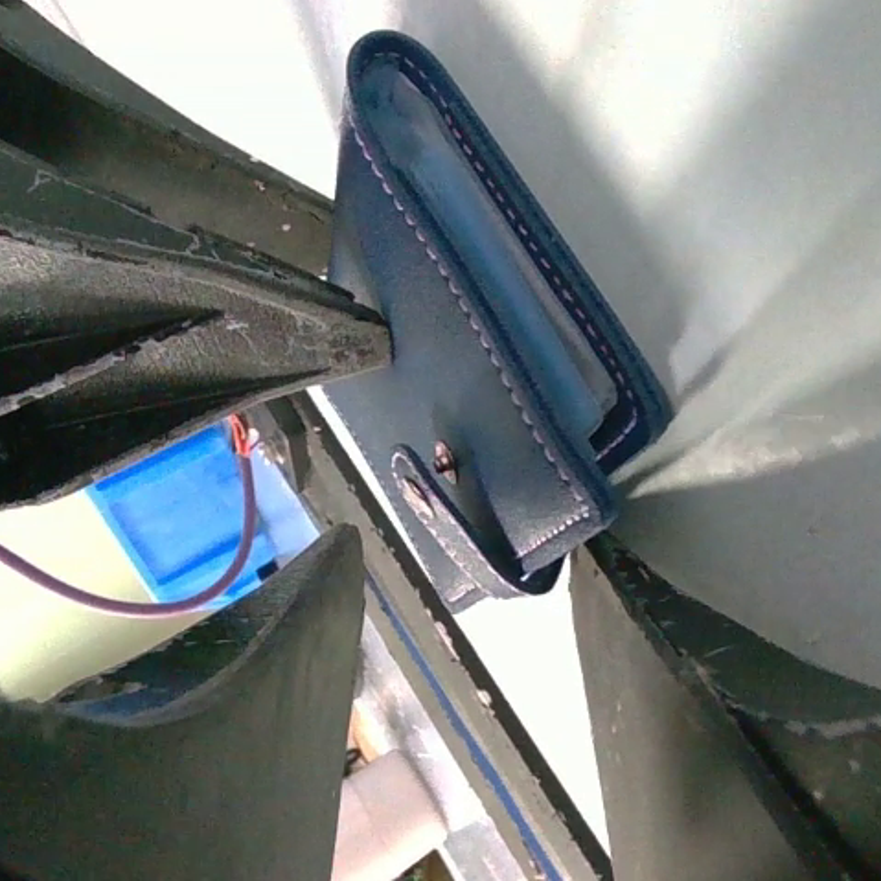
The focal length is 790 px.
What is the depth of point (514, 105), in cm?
10.8
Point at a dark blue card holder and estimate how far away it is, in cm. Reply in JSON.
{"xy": [514, 403], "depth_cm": 11.4}
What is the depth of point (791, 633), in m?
0.109
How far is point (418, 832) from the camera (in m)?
0.561
